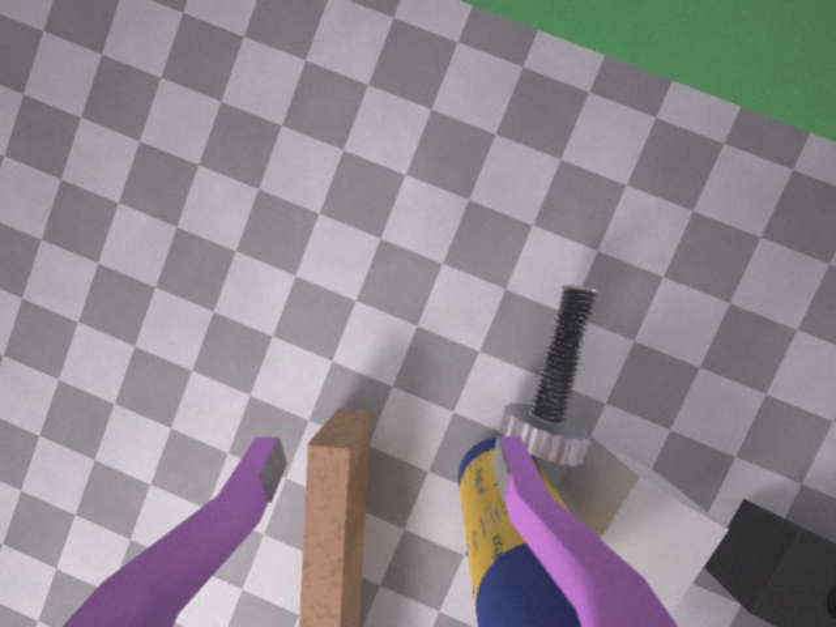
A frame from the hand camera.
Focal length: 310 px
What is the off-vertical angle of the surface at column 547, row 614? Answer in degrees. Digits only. 26
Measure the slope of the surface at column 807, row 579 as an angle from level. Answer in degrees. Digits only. 0
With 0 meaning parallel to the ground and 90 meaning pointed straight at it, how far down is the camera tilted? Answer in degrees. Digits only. 86
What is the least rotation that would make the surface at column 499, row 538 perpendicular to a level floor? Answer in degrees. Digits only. 0
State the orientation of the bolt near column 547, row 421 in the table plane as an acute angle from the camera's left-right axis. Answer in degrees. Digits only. 77
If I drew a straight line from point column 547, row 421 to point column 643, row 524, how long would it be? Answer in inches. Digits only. 2.5
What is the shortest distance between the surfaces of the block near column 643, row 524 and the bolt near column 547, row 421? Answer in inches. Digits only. 0.6
